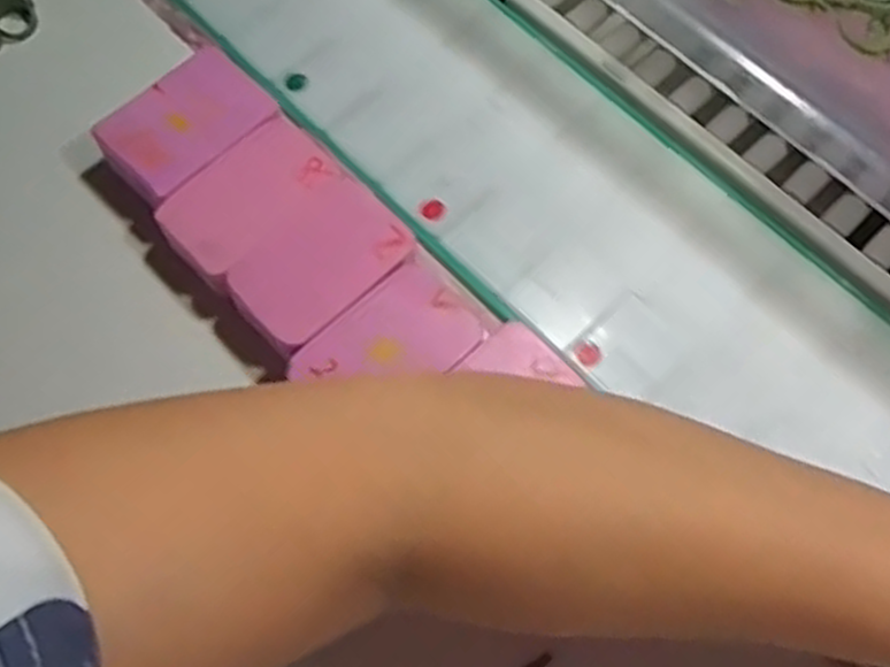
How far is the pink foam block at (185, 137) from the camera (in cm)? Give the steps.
Edges: (117, 173), (245, 73)
True span ≈ 7.2 cm
Span in the image = √((245 − 117)² + (173 − 73)²) = 162 px
Focal length ≈ 910 px
Distance = focal length × true span ÷ span in the image = 910 × 7.2 ÷ 162 = 40.4 cm
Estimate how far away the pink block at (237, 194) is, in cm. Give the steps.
Edges: (306, 133), (184, 259)
True span ≈ 7.7 cm
Span in the image = √((306 − 184)² + (259 − 133)²) = 175 px
Distance = focal length × true span ÷ span in the image = 910 × 7.7 ÷ 175 = 40.0 cm
